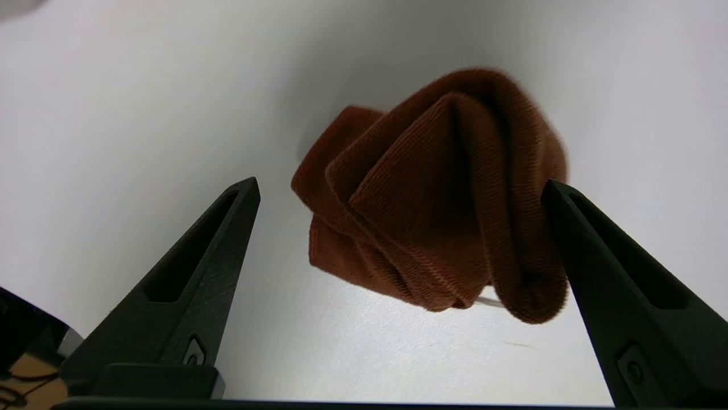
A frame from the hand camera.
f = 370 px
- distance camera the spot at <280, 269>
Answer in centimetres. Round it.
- Approximately 22 cm.
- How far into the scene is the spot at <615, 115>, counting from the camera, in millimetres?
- Somewhere near 199 mm.
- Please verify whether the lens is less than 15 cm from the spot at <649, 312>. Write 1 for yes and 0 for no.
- 1
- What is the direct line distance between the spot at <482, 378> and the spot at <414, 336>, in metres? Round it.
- It's about 0.06 m.
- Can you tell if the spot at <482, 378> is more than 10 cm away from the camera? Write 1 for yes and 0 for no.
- 1
